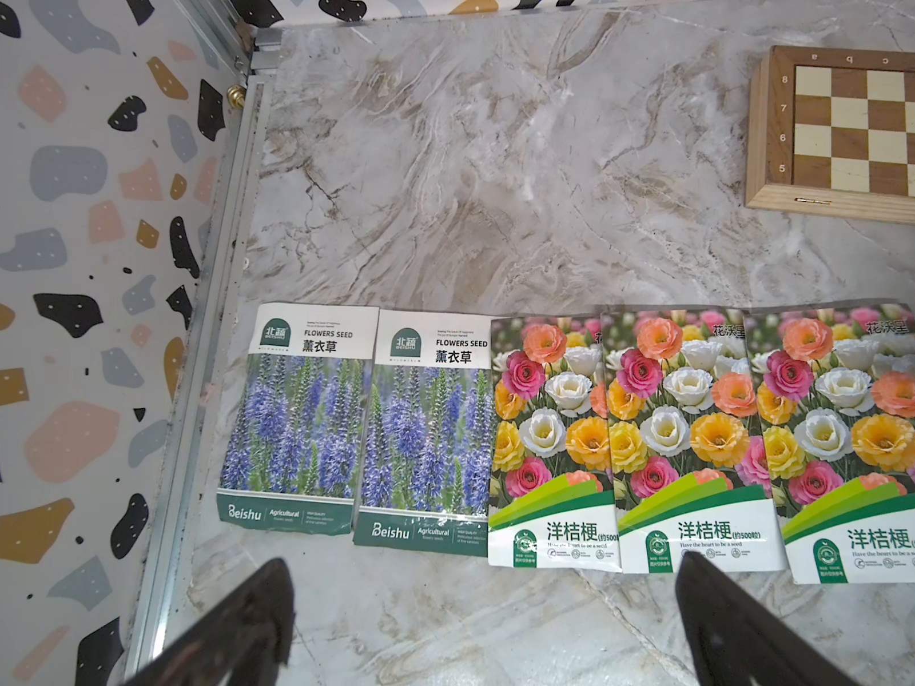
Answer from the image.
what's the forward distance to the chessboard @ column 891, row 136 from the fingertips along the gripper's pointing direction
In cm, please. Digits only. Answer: 27
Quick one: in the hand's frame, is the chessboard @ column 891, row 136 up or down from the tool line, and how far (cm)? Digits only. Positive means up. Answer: +10
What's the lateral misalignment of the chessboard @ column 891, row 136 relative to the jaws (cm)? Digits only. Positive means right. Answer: +30
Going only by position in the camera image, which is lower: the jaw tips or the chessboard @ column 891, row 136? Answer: the jaw tips
